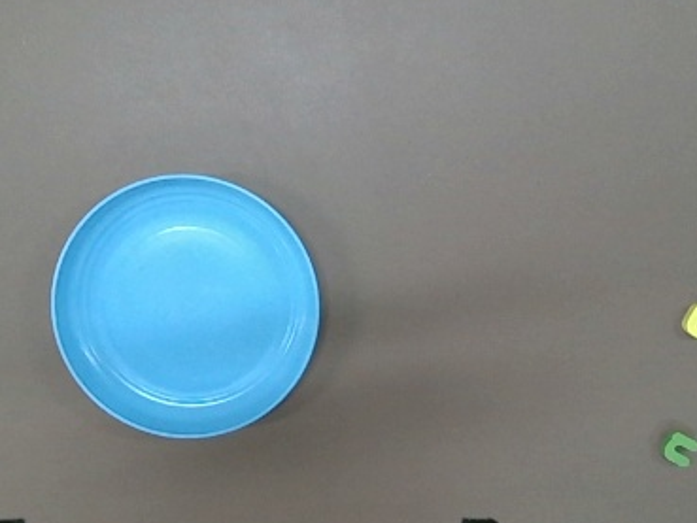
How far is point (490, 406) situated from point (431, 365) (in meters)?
0.057

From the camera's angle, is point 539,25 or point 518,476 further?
point 518,476

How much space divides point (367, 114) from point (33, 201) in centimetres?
25.9

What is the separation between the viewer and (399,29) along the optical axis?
0.537 metres

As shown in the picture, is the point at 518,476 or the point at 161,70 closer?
the point at 161,70

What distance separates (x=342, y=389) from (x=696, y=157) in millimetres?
319

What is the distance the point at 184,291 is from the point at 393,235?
0.539ft

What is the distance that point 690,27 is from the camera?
0.553 meters

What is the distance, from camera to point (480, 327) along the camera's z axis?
1.875 feet

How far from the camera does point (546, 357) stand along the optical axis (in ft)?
1.899

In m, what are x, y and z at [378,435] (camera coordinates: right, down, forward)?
(0.023, 0.136, 0.577)

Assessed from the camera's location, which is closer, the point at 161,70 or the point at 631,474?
the point at 161,70

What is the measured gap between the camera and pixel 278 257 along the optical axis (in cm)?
54.6

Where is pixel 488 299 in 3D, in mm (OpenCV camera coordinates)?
(106, 29, 569)

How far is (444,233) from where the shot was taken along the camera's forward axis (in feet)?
1.837

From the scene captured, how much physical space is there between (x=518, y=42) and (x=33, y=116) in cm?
36.2

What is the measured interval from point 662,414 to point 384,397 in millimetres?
219

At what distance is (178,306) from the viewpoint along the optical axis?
549mm

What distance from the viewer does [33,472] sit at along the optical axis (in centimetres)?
56.2

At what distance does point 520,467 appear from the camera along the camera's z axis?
0.589m

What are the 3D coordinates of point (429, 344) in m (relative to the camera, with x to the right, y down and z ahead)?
(0.062, 0.064, 0.571)
